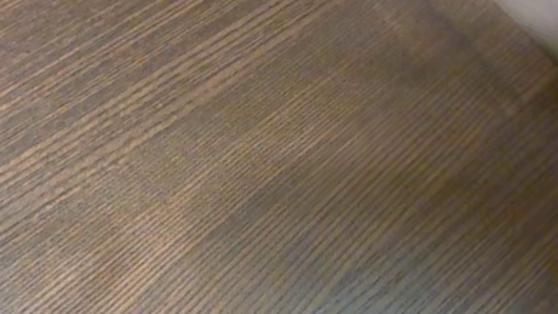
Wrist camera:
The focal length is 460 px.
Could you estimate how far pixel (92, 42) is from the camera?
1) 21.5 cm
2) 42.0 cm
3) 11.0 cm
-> 1
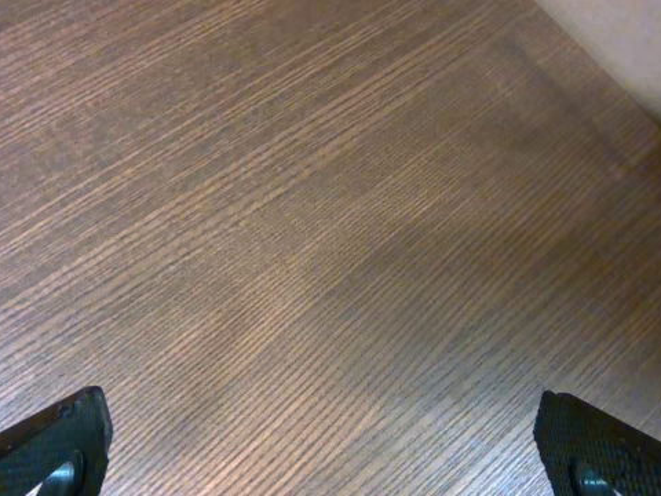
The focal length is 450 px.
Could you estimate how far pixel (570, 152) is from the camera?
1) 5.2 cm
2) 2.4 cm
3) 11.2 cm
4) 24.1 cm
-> 4
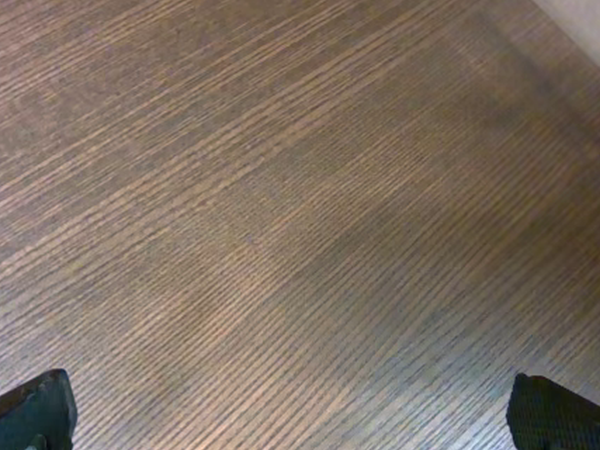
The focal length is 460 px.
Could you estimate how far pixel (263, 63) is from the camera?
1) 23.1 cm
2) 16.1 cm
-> 1
